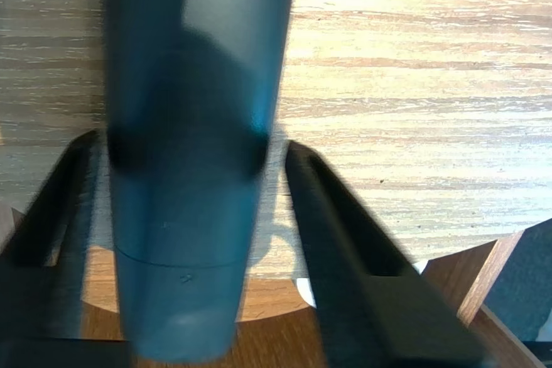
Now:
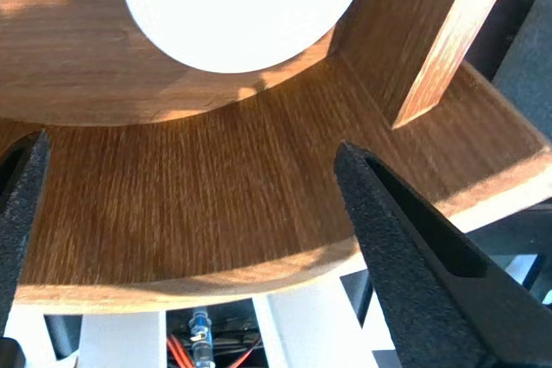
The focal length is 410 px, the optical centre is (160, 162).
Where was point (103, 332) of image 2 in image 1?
out of view
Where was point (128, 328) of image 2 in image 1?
out of view
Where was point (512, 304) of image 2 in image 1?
on the gripper
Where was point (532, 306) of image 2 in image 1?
on the gripper
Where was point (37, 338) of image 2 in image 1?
out of view
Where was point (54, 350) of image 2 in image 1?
out of view
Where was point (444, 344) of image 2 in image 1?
on the gripper
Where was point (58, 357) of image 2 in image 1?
out of view
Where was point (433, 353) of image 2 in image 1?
on the gripper
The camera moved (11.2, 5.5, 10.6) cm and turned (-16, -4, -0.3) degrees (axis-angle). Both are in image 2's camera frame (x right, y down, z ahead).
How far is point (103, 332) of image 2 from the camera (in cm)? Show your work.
Match in image 1: out of view, so can't triangulate
Depth ≈ 22.6 cm
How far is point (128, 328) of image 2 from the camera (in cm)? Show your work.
Match in image 1: out of view, so can't triangulate
Depth ≈ 22.7 cm
